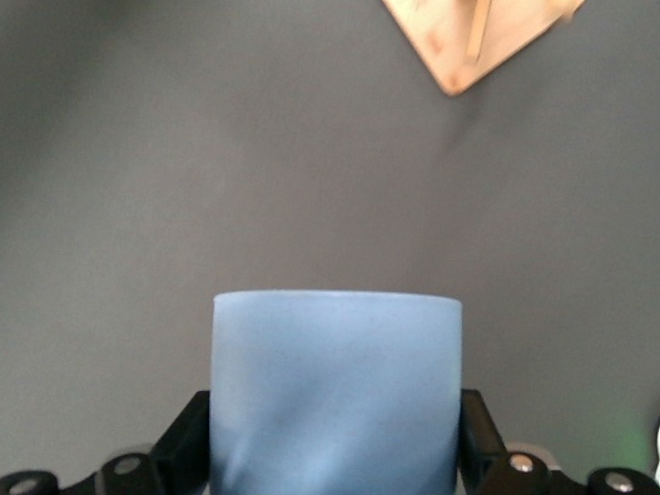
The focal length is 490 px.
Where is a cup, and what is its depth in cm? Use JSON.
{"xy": [336, 397], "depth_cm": 11.7}
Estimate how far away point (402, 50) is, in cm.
47.8
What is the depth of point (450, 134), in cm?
49.8
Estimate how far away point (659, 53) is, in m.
0.465
